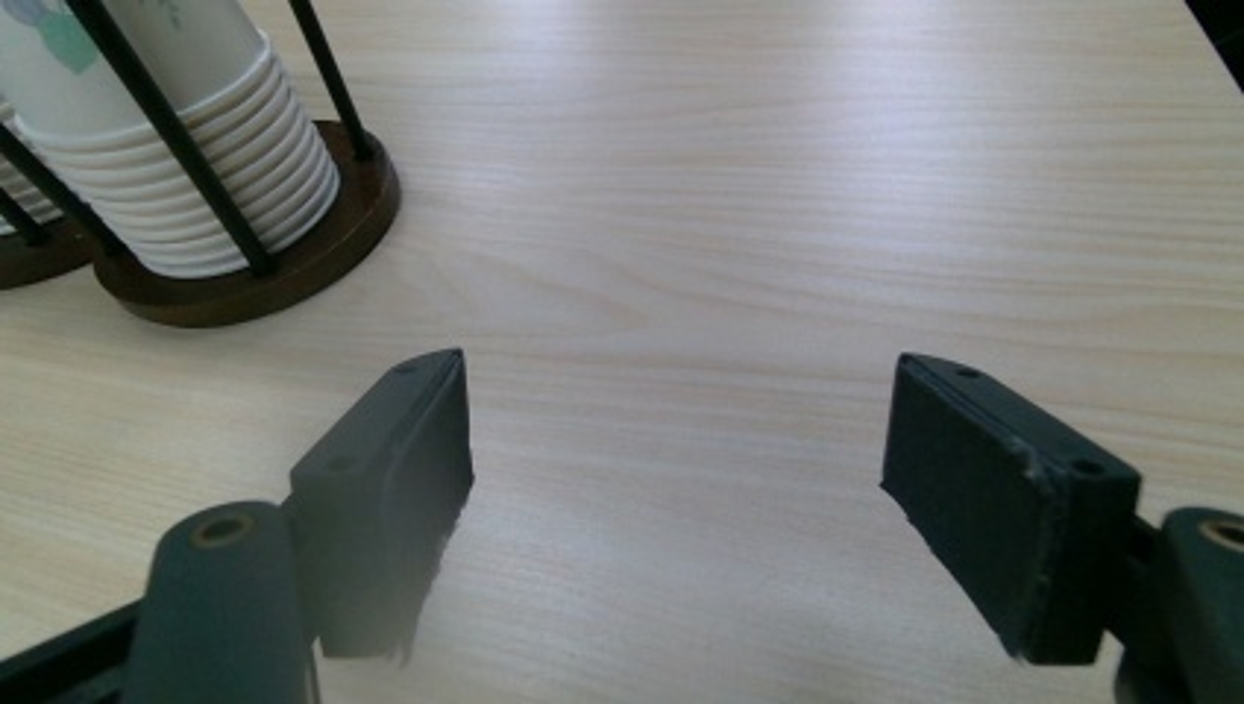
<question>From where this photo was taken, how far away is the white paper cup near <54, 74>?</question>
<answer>15.6 centimeters</answer>
